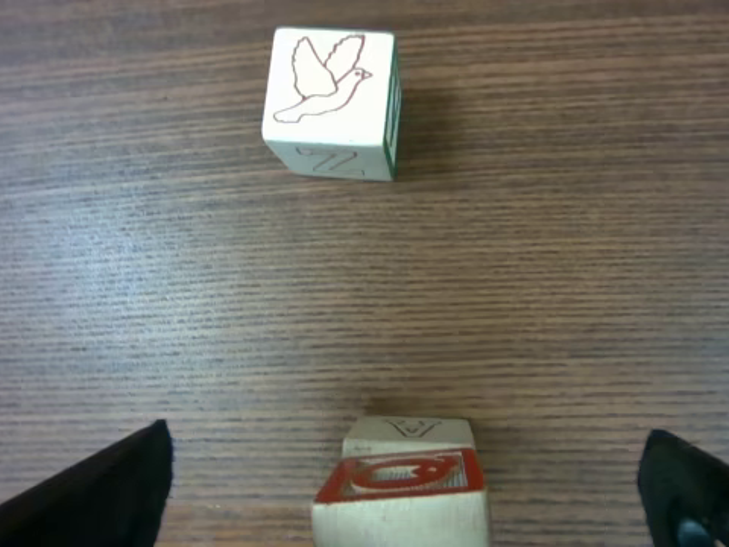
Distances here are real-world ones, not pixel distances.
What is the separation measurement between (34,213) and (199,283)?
6.0 centimetres

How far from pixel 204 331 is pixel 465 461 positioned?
0.09 metres

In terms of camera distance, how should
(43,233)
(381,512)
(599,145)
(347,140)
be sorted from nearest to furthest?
(381,512)
(347,140)
(599,145)
(43,233)

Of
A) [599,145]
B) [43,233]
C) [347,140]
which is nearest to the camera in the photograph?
[347,140]

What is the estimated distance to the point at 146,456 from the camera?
0.09 metres

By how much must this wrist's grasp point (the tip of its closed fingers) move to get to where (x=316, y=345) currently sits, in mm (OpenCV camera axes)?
(-21, -13, 51)

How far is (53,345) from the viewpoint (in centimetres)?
15.8

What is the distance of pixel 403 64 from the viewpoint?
0.15 metres

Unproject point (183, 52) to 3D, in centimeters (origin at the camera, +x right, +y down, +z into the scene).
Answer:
(-5.8, -7.1, 16.2)

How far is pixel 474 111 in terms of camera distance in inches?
5.76

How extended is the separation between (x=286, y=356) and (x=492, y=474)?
68 mm

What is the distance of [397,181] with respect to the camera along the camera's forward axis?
0.15 meters

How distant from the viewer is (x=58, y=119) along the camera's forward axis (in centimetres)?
16.6

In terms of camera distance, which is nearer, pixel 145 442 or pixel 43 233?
pixel 145 442

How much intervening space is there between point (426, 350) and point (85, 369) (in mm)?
103

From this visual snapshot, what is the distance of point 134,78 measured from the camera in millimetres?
164

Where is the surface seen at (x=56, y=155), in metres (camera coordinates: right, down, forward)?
(-0.098, -0.038, 0.165)

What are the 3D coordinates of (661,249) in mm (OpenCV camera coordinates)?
(85, -7, 134)

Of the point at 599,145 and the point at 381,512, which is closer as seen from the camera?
the point at 381,512

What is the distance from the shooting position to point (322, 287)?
0.484 feet

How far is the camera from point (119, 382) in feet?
0.50

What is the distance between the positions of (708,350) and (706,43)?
9.1 cm

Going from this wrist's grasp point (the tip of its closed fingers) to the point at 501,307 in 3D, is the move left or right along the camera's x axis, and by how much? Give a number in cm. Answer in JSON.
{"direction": "right", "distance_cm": 3.2}

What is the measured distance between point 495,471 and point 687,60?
0.13 meters

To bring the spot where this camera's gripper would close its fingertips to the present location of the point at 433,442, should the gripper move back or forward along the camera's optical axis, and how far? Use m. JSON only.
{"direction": "forward", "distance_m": 0.020}

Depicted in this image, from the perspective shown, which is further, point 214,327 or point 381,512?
point 214,327

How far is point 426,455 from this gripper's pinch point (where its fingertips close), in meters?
0.02
